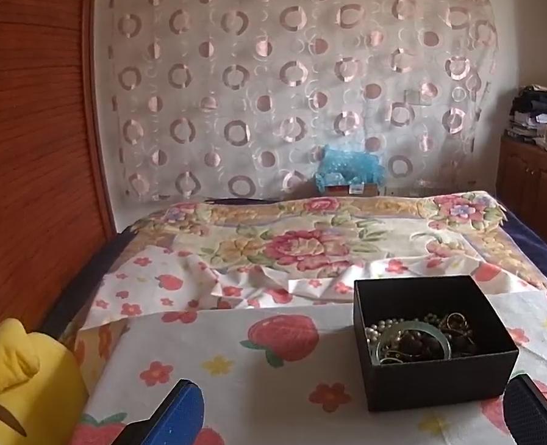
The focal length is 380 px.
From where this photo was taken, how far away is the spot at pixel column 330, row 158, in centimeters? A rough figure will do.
About 215 cm from the camera.
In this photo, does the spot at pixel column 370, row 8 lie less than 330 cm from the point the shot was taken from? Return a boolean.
True
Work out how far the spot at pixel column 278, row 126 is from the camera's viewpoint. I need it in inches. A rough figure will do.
Estimated at 83 in.
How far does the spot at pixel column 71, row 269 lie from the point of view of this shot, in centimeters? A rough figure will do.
That's 104 cm.
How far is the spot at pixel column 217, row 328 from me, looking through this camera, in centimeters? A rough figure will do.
Roughly 41 cm from the viewpoint.
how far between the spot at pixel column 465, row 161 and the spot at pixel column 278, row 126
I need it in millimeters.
About 1143 mm.
